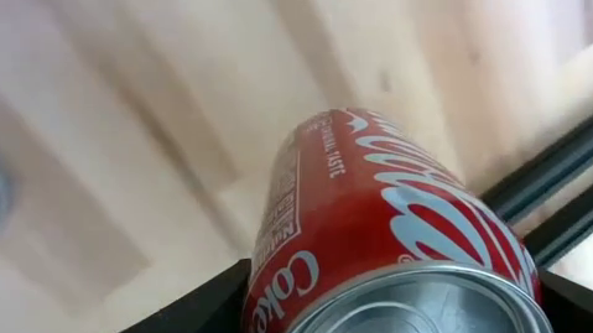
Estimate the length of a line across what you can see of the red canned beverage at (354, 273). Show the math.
Real size ≈ 5.6 cm
Edges: (251, 273), (535, 273)
Apparent size = 535 − 251 = 284 px
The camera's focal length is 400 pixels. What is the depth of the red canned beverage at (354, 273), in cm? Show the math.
Distance = focal length × real size / apparent size = 400 × 5.6 / 284 = 7.9 cm
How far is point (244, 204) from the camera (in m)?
0.21
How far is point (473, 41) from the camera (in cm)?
22.8
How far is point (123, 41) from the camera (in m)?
0.16
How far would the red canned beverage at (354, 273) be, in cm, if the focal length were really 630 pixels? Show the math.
Distance = focal length × real size / apparent size = 630 × 5.6 / 284 = 12.4 cm
